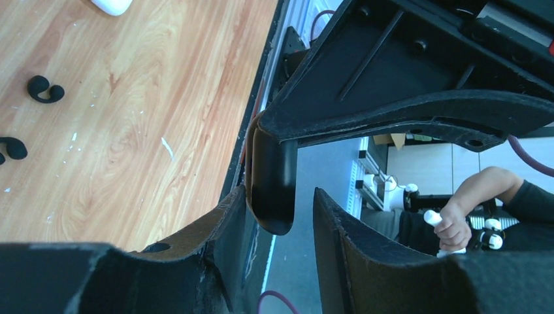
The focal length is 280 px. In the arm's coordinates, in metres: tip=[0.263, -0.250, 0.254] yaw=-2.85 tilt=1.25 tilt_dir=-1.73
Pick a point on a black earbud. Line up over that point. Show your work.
Black earbud: at (39, 84)
Where the gripper would land: (94, 192)
Gap right in the image ≈ -0.059 m
Gap up in the image ≈ 0.096 m
Image right, in the arm's axes = (cos(yaw), sin(yaw)) = (cos(-2.85), sin(-2.85)) = (-0.958, -0.287)
Image up, in the arm's axes = (-sin(yaw), cos(yaw)) = (0.287, -0.958)
Move = gap right × image right + gap up × image up = -0.059 × (-0.958, -0.287) + 0.096 × (0.287, -0.958) = (0.084, -0.075) m
Goal = tip + move = (0.263, -0.250) + (0.084, -0.075) = (0.347, -0.325) m
Distance to move = √(0.084² + (-0.075)²) = 0.113 m
Lined up already (within 0.02 m)? 0.113 ≥ 0.02, so no
